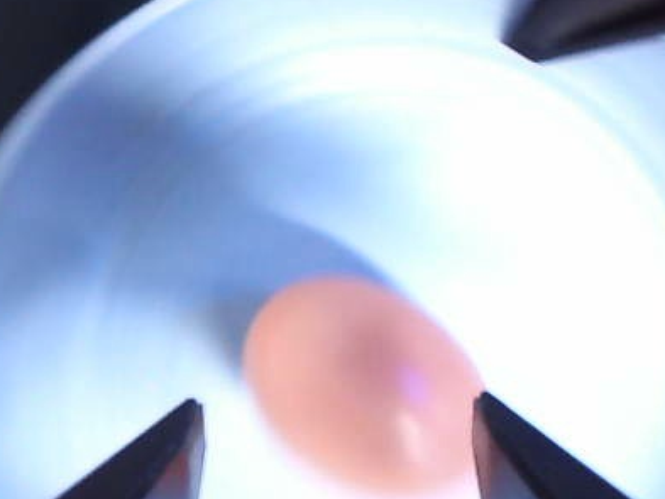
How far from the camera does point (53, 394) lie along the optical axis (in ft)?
0.65

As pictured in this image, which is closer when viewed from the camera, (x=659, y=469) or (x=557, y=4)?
(x=557, y=4)

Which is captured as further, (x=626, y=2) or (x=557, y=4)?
(x=557, y=4)

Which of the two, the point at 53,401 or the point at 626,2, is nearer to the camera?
the point at 626,2

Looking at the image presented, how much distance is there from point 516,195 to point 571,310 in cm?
3.4

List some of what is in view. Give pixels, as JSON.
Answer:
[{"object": "egg", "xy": [354, 383]}, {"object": "plate", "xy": [41, 247]}]

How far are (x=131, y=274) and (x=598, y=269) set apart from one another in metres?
0.13

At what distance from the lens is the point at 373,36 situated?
0.730 ft

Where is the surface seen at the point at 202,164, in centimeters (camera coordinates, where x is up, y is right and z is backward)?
(2.4, -3.7, -22.1)

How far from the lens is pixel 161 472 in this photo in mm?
101

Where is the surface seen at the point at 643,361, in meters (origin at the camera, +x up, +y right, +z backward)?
(-0.030, 0.084, -0.206)

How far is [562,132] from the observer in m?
0.22

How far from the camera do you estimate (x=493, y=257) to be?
0.21m

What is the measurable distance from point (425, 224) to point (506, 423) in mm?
102

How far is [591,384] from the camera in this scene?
8.06 inches

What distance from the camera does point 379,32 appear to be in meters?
0.22

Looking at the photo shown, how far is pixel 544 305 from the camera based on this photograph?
0.676ft

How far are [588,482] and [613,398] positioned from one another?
11.8 centimetres
